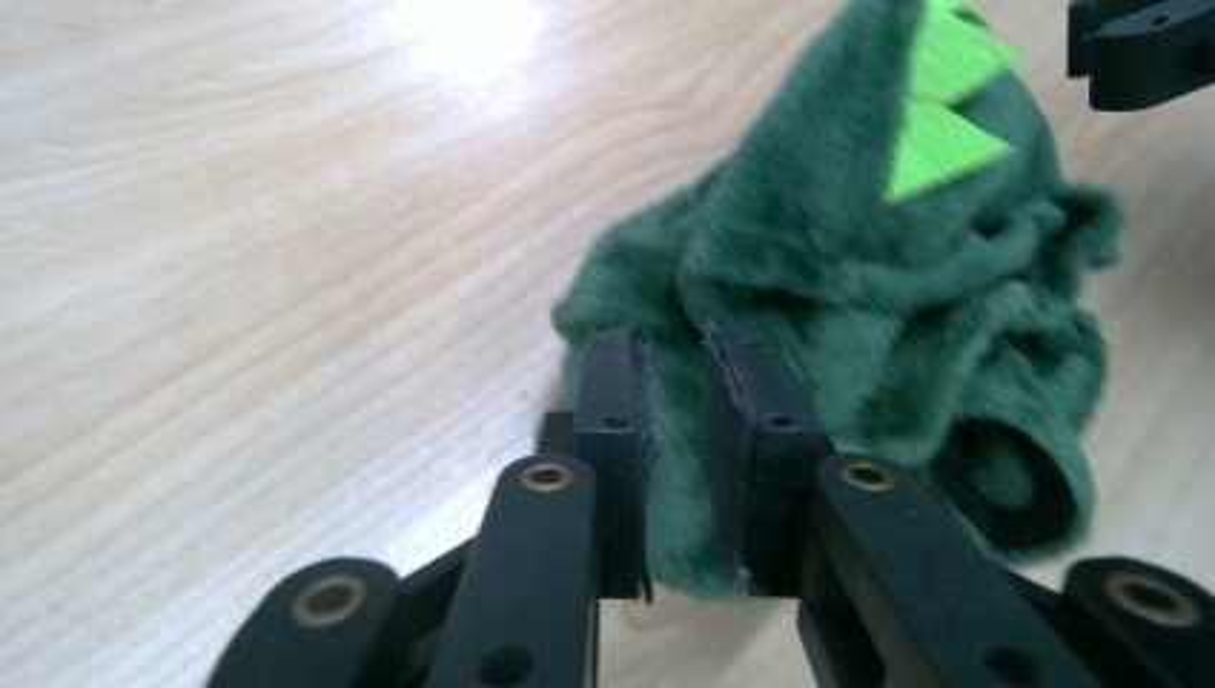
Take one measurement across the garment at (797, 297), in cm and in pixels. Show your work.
Physical size ≈ 15.2 cm
Edges: (557, 326), (1115, 260)
Size in the image = √((1115 - 557)² + (326 - 260)²) = 562 px
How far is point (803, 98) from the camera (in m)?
0.13
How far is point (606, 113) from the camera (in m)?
0.24
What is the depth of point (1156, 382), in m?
0.21
